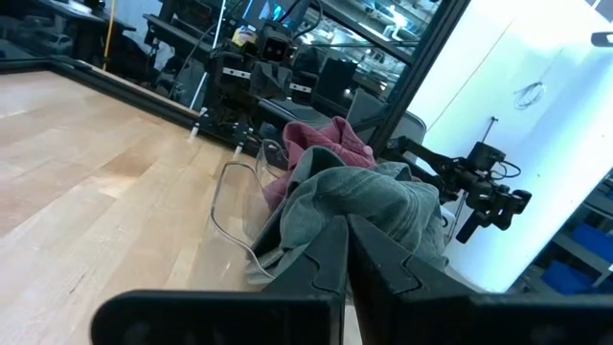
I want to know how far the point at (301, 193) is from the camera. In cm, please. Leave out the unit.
27.4
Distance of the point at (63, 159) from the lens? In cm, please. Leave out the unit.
39.9
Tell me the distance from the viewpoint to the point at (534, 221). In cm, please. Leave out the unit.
287.9
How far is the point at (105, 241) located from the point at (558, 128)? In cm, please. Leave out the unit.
364.8
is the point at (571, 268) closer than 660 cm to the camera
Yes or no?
Yes
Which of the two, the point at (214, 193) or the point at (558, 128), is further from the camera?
point at (558, 128)
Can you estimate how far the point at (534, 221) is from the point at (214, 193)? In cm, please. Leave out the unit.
330.6
